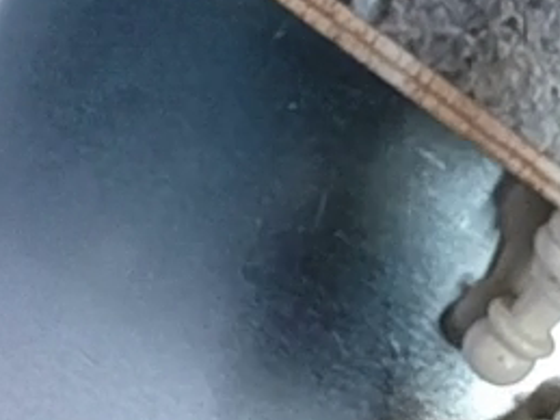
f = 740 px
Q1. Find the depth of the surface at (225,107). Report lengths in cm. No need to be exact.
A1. Roughly 10cm.

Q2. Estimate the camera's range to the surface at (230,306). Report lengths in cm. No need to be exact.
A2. 11cm.

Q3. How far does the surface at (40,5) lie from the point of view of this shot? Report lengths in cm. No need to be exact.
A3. 10cm, roughly.

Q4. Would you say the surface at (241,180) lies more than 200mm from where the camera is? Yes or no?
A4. no

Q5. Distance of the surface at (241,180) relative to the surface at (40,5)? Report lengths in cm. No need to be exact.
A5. Roughly 4cm in a straight line.

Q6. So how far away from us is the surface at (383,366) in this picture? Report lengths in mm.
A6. I'd say 111mm.

